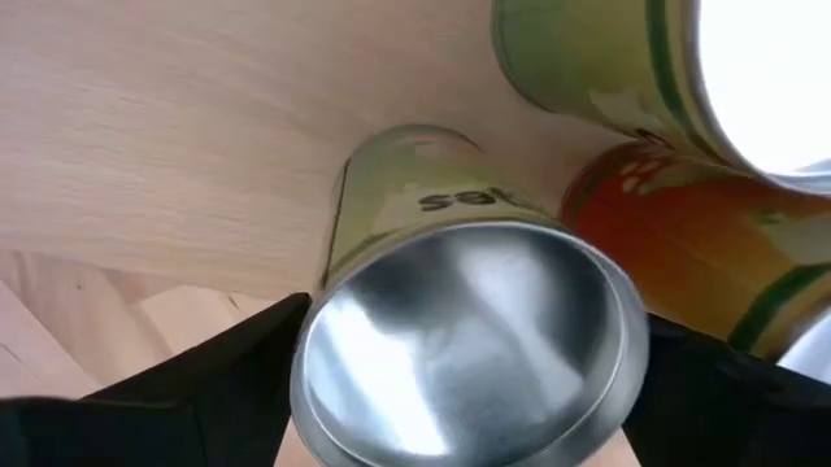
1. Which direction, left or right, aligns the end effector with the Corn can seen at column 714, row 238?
Right.
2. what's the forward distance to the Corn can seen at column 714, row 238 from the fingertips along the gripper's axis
1.5 centimeters.
